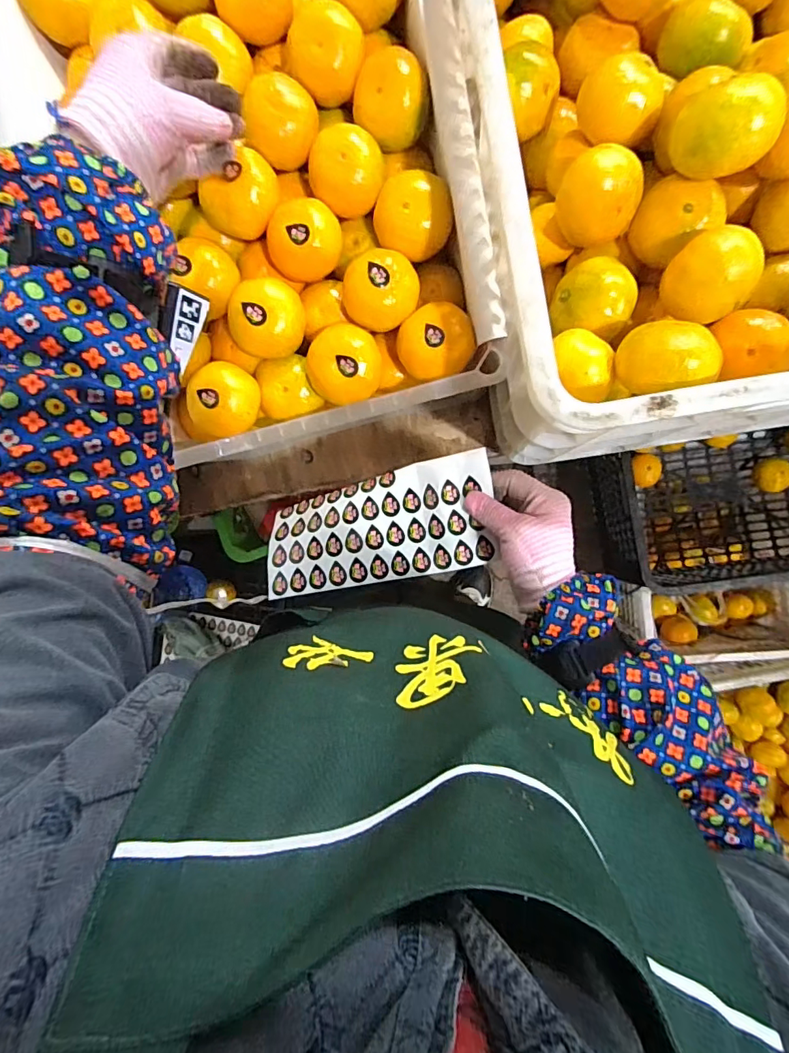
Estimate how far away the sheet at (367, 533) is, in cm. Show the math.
Edges: (268, 547), (492, 494)
Physical size ≈ 22.1 cm
Apparent size = √((492 - 268)² + (547 - 494)²) = 230 px
Focal length ≈ 480 px
Distance from the camera = focal length · physical size / apparent size = 480 · 22.1 / 230 = 46.1 cm
